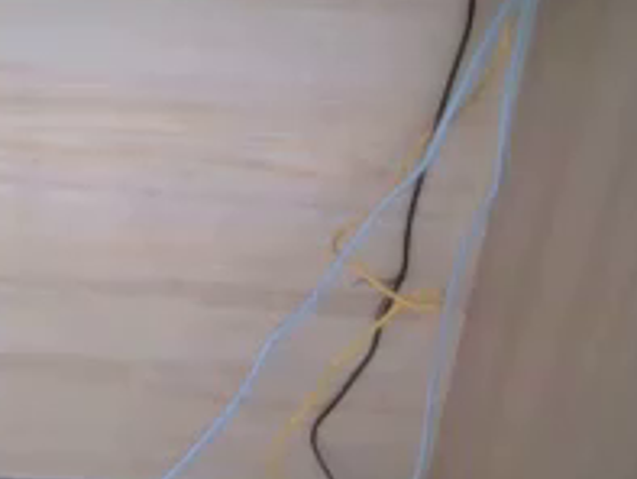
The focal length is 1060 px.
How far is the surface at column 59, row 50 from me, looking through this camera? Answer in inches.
It's about 34.3in away.
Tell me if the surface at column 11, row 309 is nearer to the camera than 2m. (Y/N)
Y
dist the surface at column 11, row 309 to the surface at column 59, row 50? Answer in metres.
I'd say 0.288m.
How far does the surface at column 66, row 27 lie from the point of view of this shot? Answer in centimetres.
Maybe 86.0cm.
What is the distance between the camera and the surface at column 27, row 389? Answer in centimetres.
That's 111.4cm.
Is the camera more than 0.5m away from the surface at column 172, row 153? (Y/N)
Y
